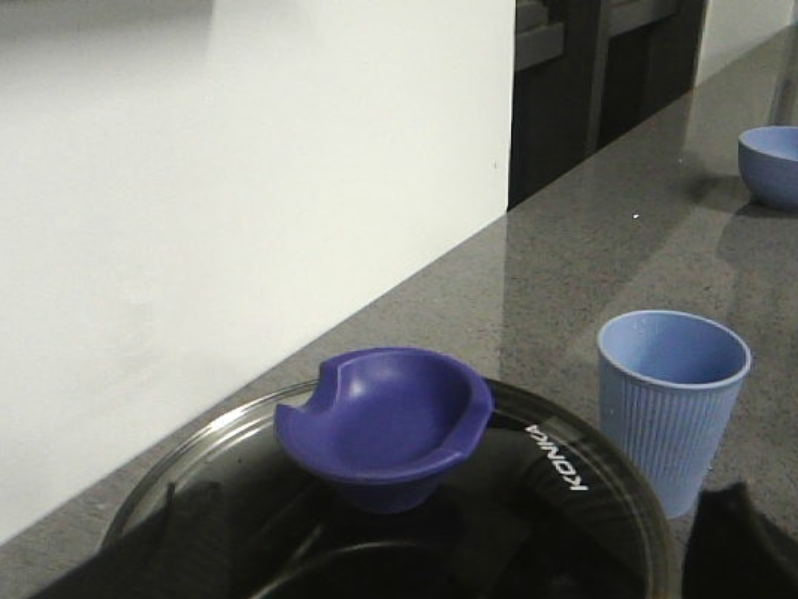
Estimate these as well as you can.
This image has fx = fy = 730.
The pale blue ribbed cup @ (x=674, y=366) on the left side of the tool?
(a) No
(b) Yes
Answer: a
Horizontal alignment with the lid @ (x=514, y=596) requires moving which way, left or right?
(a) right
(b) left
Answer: a
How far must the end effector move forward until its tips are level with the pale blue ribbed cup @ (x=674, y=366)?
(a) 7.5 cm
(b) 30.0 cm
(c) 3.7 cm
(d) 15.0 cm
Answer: b
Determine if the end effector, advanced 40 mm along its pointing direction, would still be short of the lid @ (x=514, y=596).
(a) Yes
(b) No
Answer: a
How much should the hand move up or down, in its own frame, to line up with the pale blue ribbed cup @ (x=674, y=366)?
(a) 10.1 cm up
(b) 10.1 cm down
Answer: b
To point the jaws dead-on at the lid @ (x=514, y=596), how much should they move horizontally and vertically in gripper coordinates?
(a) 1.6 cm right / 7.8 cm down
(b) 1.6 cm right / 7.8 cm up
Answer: a
